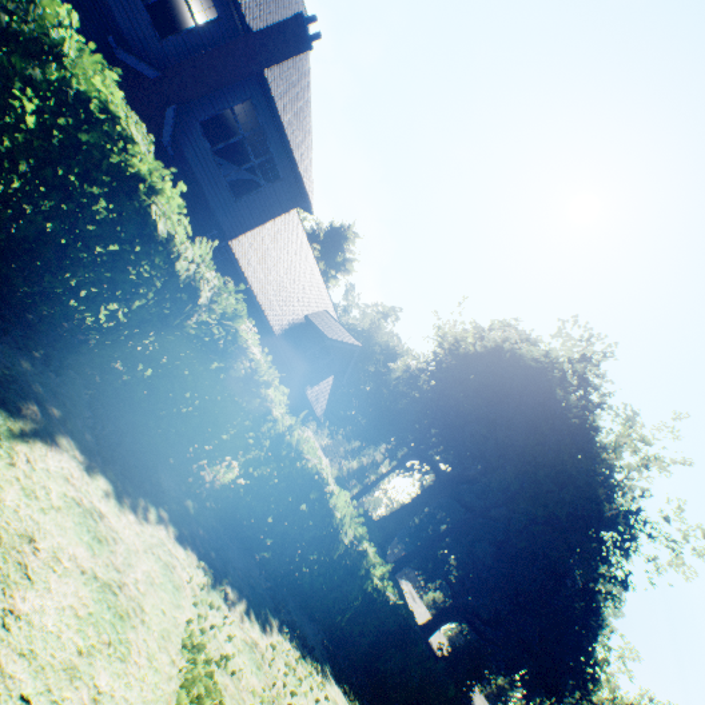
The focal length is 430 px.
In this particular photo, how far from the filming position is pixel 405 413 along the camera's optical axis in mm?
47718

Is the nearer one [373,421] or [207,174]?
[207,174]

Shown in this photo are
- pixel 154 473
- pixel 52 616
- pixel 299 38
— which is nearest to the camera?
pixel 52 616

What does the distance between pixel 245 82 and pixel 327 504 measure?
13.1 m

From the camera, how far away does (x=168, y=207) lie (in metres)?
5.36

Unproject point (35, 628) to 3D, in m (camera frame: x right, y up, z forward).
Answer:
(-2.18, -1.89, 2.92)

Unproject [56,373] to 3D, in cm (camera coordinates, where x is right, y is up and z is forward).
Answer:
(-356, -24, 501)

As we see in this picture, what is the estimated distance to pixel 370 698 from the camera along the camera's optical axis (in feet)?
43.4

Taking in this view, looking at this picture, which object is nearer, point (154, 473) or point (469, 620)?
point (154, 473)

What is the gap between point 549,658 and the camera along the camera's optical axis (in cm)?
4624

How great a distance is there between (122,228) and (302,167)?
11779 millimetres

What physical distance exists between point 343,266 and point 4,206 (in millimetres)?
57798

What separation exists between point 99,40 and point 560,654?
60.9 m

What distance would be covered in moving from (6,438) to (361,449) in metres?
70.9

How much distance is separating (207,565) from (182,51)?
13.8m

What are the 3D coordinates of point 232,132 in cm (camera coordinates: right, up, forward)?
(-578, 1059, 1999)

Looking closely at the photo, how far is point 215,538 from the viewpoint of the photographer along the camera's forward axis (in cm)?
754

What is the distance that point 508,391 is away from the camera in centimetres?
3675

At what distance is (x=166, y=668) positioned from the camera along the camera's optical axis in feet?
13.2

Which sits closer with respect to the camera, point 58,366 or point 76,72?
point 76,72

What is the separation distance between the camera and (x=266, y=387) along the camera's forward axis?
7.29m

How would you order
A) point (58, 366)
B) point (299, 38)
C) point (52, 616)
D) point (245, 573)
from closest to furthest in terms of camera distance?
point (52, 616), point (58, 366), point (245, 573), point (299, 38)

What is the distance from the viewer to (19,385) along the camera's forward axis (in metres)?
4.16
